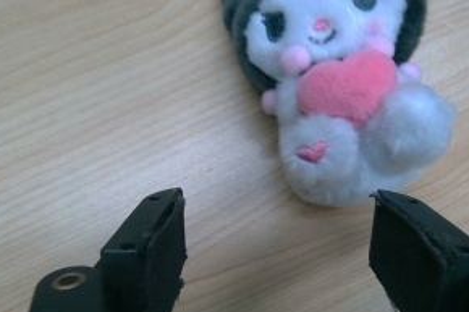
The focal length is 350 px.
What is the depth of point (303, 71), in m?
0.120
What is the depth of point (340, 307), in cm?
13.3
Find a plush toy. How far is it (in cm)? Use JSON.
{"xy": [340, 113], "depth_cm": 10.7}
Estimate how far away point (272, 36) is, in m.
0.128
